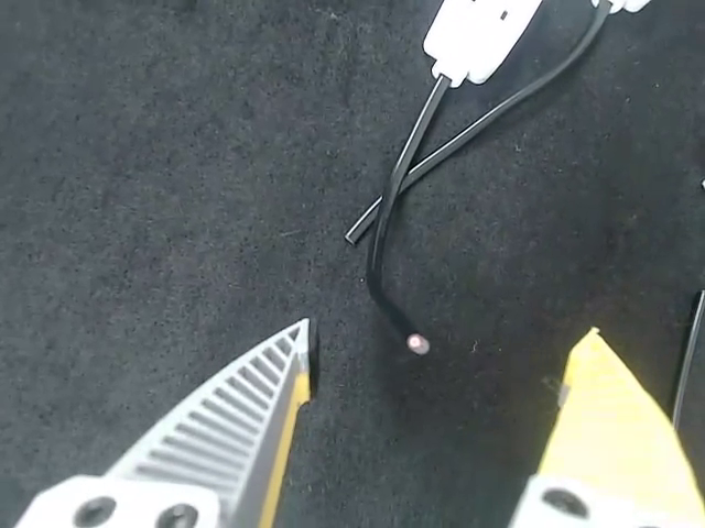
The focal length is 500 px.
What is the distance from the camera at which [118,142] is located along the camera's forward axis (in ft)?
0.584

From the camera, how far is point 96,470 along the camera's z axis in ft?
0.551

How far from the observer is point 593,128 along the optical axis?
0.189 metres

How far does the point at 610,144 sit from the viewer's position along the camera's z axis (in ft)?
0.621

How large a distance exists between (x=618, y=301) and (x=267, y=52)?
0.518ft

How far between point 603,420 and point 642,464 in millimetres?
11

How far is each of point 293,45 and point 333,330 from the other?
0.346 feet

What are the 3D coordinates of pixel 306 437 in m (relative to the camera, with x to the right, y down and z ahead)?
(-0.012, 0.062, 0.173)

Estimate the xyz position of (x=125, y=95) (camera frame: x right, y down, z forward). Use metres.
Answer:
(-0.077, -0.058, 0.180)

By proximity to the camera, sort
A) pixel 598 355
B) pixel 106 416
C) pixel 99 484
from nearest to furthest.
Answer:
1. pixel 99 484
2. pixel 598 355
3. pixel 106 416

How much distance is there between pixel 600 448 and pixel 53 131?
18.8 cm

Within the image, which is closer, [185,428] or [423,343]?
[185,428]

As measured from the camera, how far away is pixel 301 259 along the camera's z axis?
0.178m

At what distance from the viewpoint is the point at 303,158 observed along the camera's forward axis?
18.2 cm

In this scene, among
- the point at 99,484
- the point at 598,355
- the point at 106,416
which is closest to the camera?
the point at 99,484

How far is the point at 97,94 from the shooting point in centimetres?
17.9

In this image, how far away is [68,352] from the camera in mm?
171

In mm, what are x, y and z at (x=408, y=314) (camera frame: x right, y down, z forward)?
(24, 20, 179)

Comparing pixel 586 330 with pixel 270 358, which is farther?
pixel 586 330

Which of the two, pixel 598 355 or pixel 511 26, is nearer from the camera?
pixel 598 355

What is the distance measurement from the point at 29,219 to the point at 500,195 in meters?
0.167

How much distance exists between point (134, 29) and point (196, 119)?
40 mm

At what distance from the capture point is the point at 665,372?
0.600 ft
